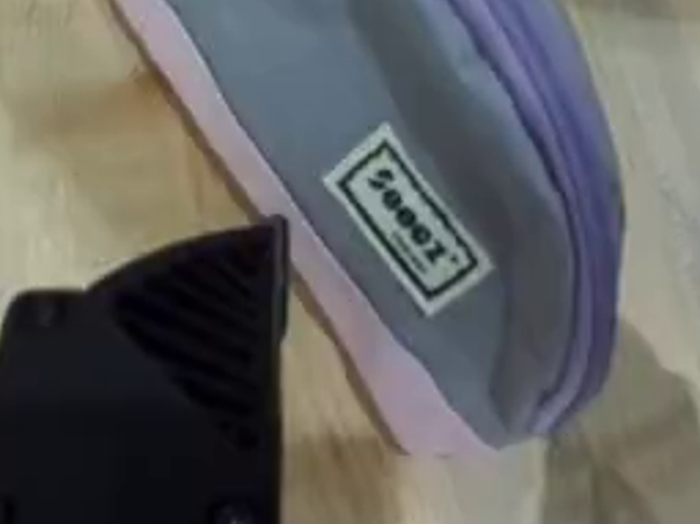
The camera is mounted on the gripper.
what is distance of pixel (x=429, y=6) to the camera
20.2 centimeters.
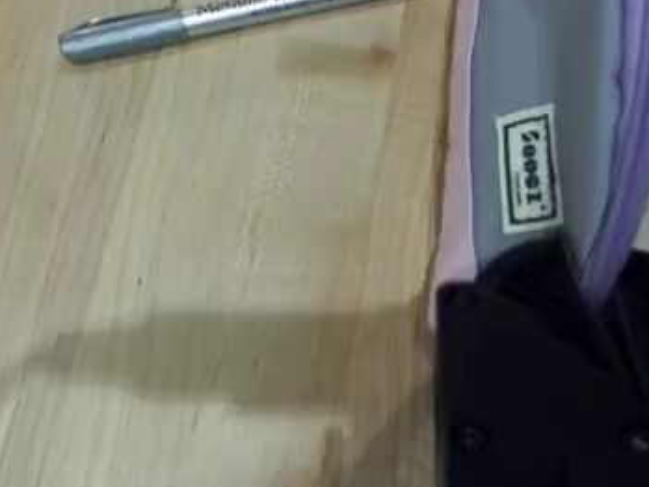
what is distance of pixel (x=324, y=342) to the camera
25.0 centimeters.
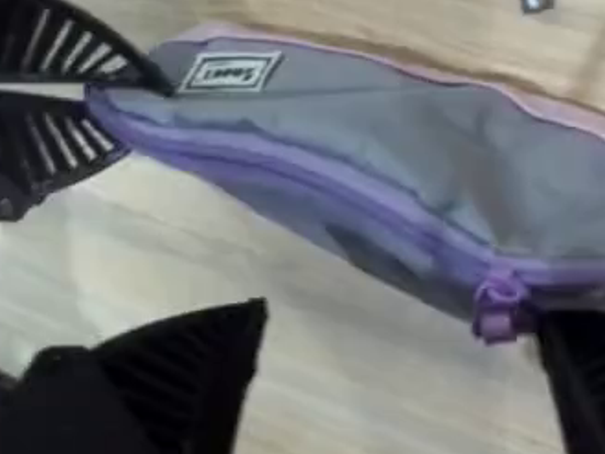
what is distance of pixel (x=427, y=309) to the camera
30.1 centimeters.
